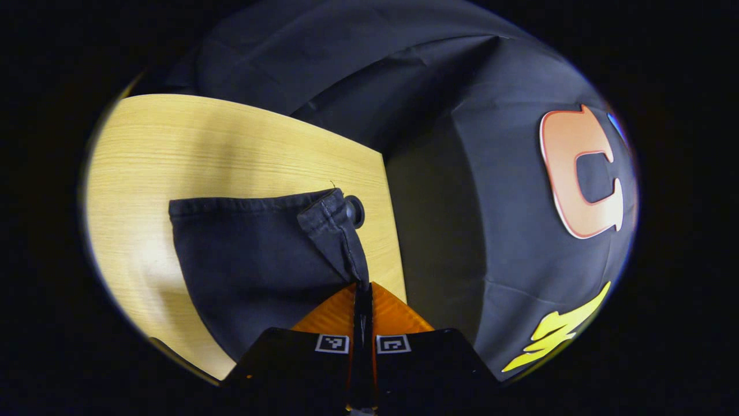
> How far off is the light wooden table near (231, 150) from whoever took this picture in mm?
137 millimeters
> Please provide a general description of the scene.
A gripper with orange and black parts is positioned at a piece of dark fabric lying on a surface with a wood-grain finish. Black material covers the background, and colourful shapes, including a yellow one, appear on the right.
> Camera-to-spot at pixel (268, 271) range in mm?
143 millimeters
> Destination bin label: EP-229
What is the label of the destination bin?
The destination bin is labelled EP-229.
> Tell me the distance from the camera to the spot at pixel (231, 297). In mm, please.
107 millimeters
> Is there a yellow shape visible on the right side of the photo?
Yes, there is.
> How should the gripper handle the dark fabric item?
Grasp an edge firmly and lift slowly.
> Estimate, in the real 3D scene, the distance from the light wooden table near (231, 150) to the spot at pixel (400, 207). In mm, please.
312 millimeters
